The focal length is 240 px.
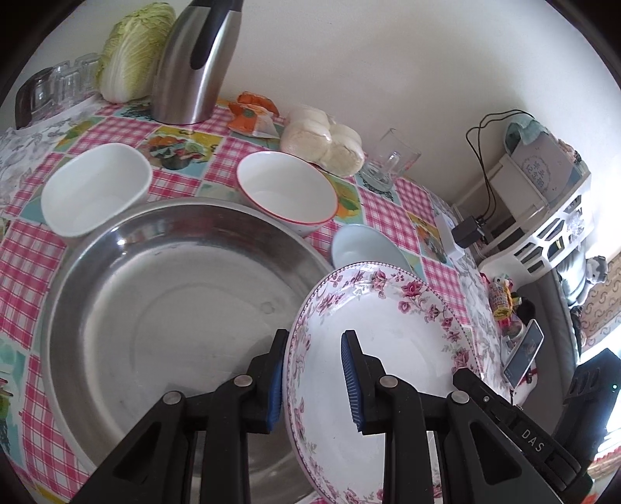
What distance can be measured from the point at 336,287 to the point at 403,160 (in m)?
0.362

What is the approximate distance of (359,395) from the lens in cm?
7.6

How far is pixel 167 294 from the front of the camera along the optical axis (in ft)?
0.507

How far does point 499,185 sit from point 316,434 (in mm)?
799

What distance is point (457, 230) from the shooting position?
461 mm

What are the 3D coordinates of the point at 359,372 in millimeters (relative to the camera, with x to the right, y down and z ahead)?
(18, 39, 87)

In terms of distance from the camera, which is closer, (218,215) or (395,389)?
(395,389)

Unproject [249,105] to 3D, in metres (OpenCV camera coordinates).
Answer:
(-0.114, -0.296, 0.332)

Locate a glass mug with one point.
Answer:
(392,159)

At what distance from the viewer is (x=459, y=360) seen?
0.174 metres

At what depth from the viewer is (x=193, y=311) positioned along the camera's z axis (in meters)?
0.161

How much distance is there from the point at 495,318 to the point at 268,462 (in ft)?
2.043

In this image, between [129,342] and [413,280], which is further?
[413,280]

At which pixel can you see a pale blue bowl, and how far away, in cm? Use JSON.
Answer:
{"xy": [365, 244], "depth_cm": 27.5}

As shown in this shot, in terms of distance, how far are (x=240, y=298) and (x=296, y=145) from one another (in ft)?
0.901

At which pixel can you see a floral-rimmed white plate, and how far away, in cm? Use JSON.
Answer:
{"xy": [388, 349], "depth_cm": 16.8}

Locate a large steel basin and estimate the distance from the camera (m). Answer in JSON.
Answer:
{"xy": [174, 310], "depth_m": 0.153}

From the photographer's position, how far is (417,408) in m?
0.061

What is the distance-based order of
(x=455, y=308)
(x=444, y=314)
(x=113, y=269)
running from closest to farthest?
(x=113, y=269) < (x=444, y=314) < (x=455, y=308)

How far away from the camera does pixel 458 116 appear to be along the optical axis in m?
0.453

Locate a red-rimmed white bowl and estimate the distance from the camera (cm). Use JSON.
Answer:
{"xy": [287, 190], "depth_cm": 28.4}

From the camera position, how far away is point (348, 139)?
0.350 m

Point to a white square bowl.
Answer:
(97, 186)
